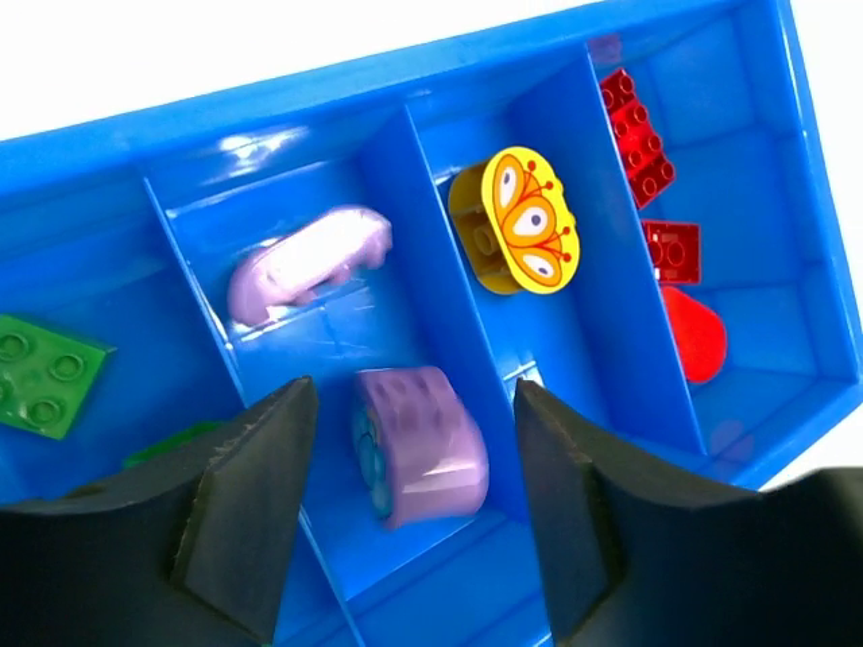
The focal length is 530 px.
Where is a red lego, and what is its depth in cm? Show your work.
Location: (649, 169)
Edge pixels: (616, 71), (657, 194)
Apparent size = √((657 − 616)² + (194 − 71)²) = 130 px
Physical size ≈ 6.4 cm
Depth = focal length × physical size ÷ apparent size = 530 × 6.4 ÷ 130 = 26.1 cm
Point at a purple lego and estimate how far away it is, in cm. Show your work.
Location: (348, 236)
Edge pixels: (228, 304), (387, 221)
Apparent size = √((387 − 228)² + (304 − 221)²) = 179 px
Physical size ≈ 6.5 cm
Depth = focal length × physical size ÷ apparent size = 530 × 6.5 ÷ 179 = 19.2 cm
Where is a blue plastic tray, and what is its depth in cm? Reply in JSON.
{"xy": [132, 212], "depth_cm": 17.3}
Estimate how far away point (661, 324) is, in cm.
22.6
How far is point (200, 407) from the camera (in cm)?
20.1
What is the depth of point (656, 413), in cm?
24.8
